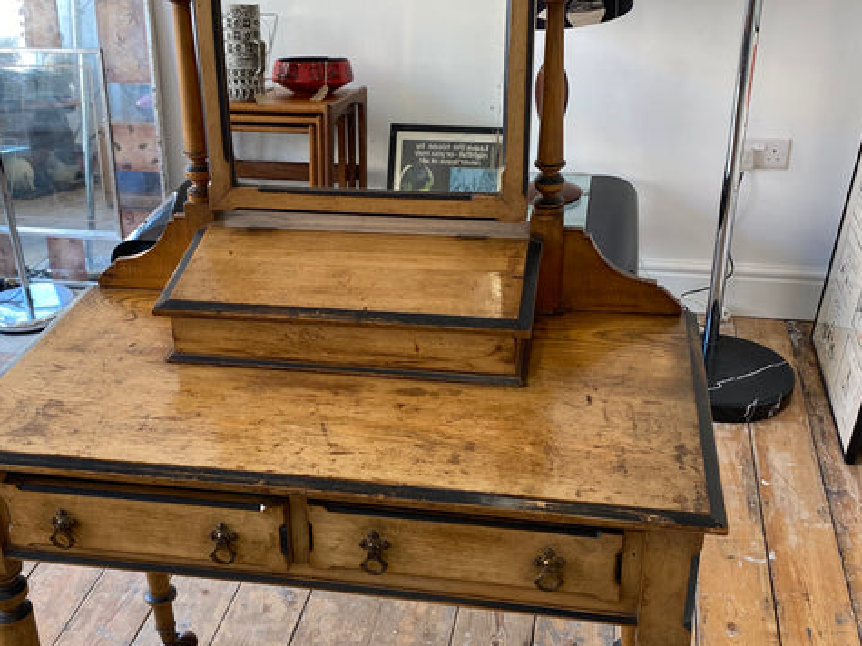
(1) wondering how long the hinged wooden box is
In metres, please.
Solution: 0.44
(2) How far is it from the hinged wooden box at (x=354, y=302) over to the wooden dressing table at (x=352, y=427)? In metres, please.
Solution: 0.17
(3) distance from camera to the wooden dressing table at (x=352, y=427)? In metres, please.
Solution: 1.47
